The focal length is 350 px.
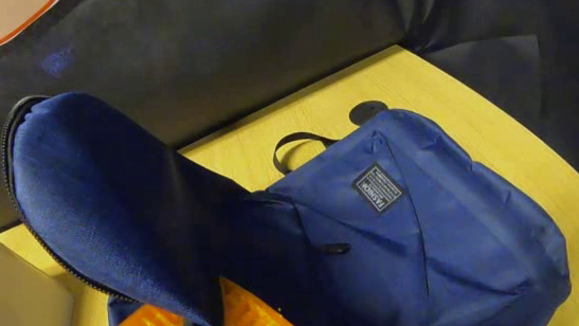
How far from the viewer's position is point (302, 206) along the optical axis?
0.986ft

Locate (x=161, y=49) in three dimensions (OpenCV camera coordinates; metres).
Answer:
(-0.159, -0.166, 0.392)

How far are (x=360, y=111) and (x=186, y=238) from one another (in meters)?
0.389

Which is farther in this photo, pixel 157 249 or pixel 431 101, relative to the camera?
pixel 431 101

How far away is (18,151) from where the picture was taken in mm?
89

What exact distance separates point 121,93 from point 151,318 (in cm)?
40.5

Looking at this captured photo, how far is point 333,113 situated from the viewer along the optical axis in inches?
19.39

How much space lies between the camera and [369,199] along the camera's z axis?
290 mm

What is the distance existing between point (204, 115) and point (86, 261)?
43.6 centimetres

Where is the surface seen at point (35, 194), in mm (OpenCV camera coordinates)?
(-82, 13, 90)

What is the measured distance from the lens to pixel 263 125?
529 millimetres

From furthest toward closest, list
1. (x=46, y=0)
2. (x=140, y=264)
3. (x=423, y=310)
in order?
1. (x=46, y=0)
2. (x=423, y=310)
3. (x=140, y=264)

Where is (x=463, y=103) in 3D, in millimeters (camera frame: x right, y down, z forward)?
(233, -82, 404)

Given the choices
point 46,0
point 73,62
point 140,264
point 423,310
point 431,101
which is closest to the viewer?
point 140,264

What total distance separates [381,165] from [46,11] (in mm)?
424

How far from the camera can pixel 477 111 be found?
0.382 metres

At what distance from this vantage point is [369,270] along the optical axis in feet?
0.808

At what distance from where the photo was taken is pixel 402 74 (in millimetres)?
503

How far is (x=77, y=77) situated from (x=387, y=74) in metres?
0.460

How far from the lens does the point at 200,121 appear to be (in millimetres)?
517

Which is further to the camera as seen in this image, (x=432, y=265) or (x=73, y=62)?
(x=73, y=62)

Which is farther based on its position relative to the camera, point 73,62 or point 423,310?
point 73,62

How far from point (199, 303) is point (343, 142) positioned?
267mm
